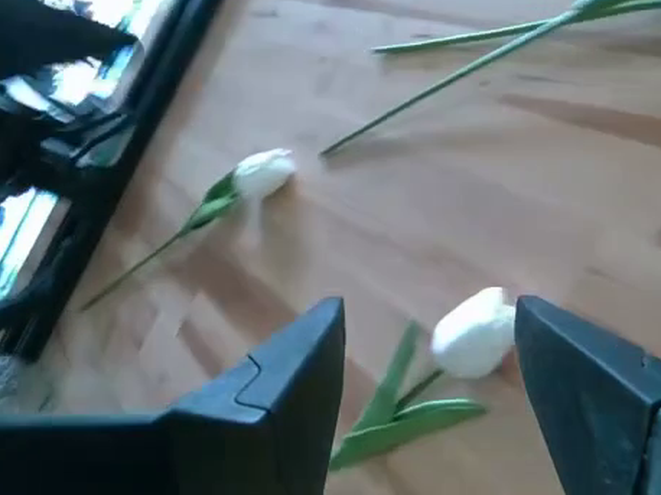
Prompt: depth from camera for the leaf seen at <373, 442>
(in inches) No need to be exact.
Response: 10 in

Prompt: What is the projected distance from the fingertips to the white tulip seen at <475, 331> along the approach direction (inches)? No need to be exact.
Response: 3 in

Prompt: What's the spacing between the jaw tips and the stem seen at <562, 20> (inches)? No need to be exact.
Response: 8 in

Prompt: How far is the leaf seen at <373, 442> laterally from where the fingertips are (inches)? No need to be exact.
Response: Left: 1 in

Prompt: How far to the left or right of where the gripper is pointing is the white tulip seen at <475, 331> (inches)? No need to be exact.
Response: Right: 1 in

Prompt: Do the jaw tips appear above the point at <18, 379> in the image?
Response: Yes

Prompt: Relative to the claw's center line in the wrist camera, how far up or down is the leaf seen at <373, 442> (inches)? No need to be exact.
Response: Down: 6 in

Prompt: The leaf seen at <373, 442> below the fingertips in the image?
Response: Yes

